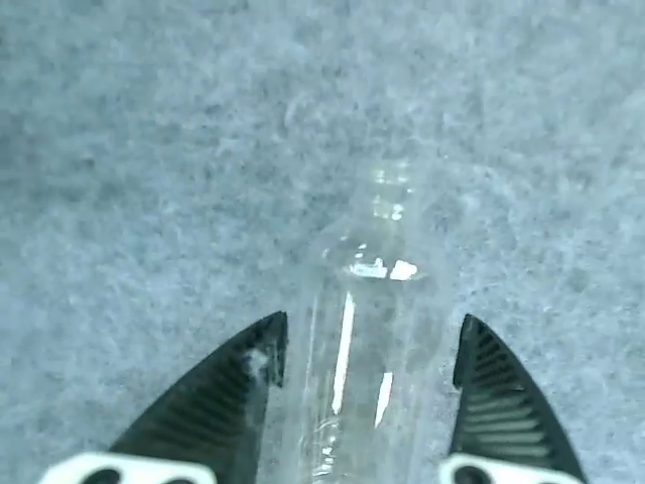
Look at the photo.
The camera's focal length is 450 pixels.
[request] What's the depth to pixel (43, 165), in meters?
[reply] Depth: 0.135m.
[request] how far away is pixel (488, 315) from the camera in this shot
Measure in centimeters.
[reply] Around 15.1cm.
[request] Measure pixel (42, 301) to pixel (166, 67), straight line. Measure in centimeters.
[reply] About 8.3cm, straight-line.
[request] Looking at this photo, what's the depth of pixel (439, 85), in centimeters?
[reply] It's 13.4cm away.
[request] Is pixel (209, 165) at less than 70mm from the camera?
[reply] no
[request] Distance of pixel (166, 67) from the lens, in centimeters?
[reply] The camera is 13.0cm from pixel (166, 67).
